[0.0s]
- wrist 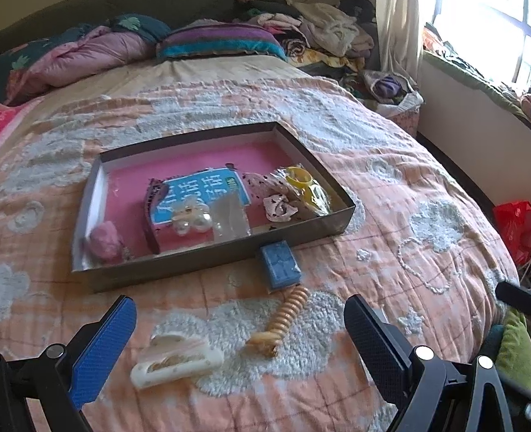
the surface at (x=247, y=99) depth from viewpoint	601 mm
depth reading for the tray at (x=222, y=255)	240 mm
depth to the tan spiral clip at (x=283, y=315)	215 mm
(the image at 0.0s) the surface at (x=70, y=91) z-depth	773 mm
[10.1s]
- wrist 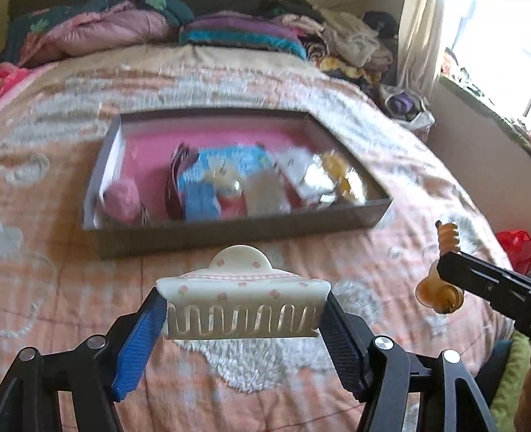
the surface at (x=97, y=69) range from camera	531 mm
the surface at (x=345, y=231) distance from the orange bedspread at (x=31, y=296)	310 mm
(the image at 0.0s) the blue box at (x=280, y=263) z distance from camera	240 mm
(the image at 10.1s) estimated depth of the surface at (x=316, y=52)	1396 mm
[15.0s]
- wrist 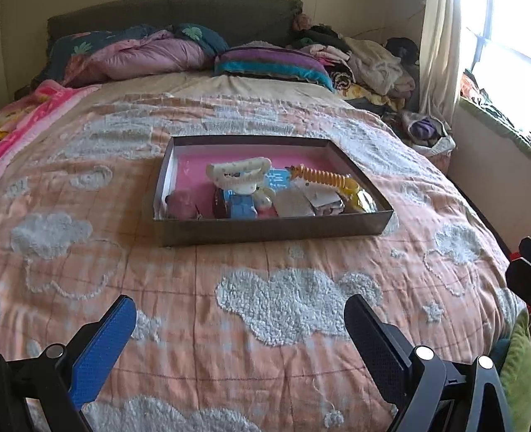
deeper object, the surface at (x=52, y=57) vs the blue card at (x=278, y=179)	the surface at (x=52, y=57)
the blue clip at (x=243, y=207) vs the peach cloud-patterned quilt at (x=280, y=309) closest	the peach cloud-patterned quilt
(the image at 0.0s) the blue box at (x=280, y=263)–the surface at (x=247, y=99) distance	498 mm
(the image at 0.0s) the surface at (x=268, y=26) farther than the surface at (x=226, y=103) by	729 mm
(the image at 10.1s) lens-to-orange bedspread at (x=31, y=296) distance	136 mm
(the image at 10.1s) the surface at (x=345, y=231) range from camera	268 mm
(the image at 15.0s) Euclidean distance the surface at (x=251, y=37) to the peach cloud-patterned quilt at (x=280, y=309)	2098 mm
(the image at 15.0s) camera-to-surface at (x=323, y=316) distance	238 mm
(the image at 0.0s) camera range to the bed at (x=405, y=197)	369 mm
